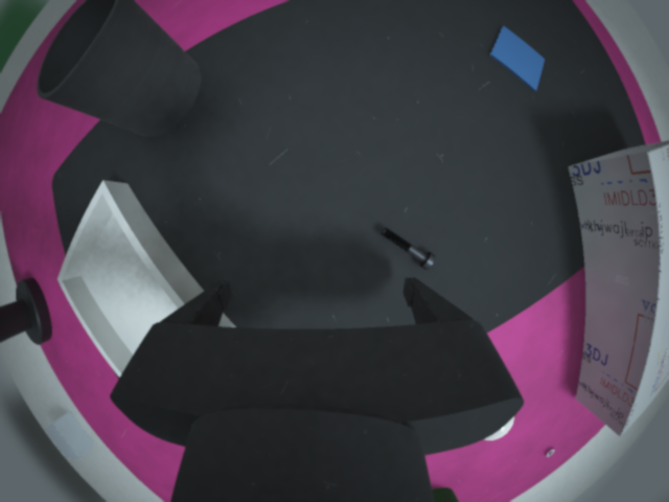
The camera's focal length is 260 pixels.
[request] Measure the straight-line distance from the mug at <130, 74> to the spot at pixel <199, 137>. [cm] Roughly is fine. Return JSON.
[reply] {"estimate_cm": 7}
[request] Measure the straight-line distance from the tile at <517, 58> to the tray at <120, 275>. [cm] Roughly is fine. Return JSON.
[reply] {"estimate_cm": 38}
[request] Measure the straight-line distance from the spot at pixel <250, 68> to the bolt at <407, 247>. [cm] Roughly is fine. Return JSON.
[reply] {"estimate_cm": 17}
